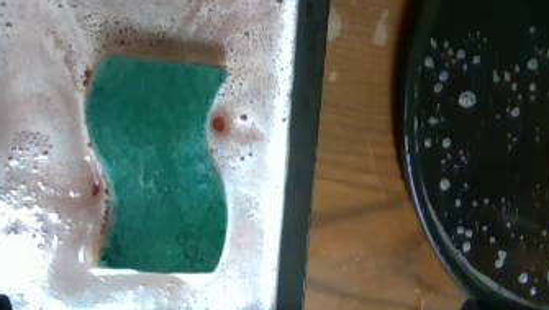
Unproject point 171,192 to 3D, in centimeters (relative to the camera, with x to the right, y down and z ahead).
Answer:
(-5.5, 2.0, 27.7)

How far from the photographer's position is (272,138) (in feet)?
1.020

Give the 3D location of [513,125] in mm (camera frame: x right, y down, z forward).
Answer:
(159, -20, 368)

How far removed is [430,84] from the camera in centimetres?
34.1

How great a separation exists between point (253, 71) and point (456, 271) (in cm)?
19.5

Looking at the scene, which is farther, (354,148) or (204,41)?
(354,148)

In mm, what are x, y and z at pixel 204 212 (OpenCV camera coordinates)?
(-38, 31, 285)

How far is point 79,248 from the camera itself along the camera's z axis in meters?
0.289

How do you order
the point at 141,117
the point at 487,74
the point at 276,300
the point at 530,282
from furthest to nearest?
the point at 530,282, the point at 487,74, the point at 276,300, the point at 141,117

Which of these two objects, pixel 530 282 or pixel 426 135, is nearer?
pixel 426 135

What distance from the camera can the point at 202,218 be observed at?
285 millimetres

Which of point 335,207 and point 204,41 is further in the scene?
point 335,207

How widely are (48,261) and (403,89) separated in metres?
0.230

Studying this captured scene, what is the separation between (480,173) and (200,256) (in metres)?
0.198

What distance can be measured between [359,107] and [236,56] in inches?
3.46

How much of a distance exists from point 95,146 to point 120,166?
0.016 m

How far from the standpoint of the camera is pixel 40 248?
282mm

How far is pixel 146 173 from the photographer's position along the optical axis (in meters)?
0.273

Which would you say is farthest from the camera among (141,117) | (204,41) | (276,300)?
(276,300)

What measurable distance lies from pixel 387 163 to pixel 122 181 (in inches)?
6.73

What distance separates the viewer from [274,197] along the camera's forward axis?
0.318m

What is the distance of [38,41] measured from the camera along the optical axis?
0.263 m

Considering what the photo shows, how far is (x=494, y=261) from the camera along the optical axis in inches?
15.09
